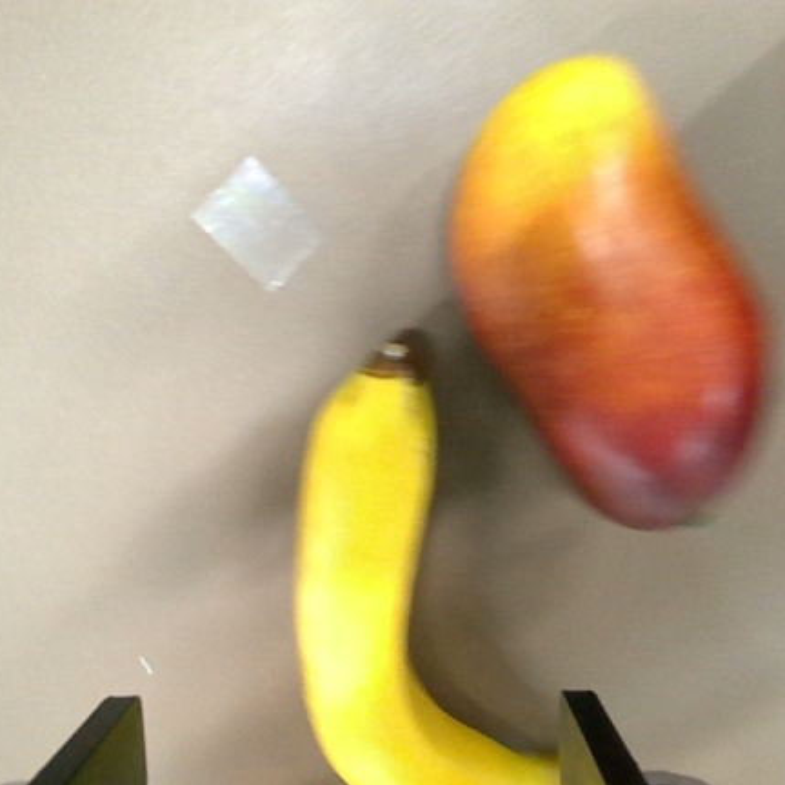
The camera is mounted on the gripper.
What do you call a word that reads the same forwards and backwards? A palindrome
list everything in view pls A banana, a mango, a small shiny pale square and the tips of two gripper jaws.
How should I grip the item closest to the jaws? Close gently across its narrow width near the middle, using light force so it doesn't bruise or slip.
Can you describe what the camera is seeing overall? Looking down at a plain greyish-beige surface, there's a curved yellow banana at the bottom and a red, orange and yellow mango at the upper right. A small shiny, pale square lies to the left, and two dark gripper jaws poke in at the bottom edge. The image is a bit blurry, with soft shadows around the fruit.
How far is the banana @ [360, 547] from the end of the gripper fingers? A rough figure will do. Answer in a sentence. The banana @ [360, 547] is located 0.05 m from the end effector's fingertips.
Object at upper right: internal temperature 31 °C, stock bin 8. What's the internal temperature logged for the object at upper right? Its internal temperature is logged as 31 °C.
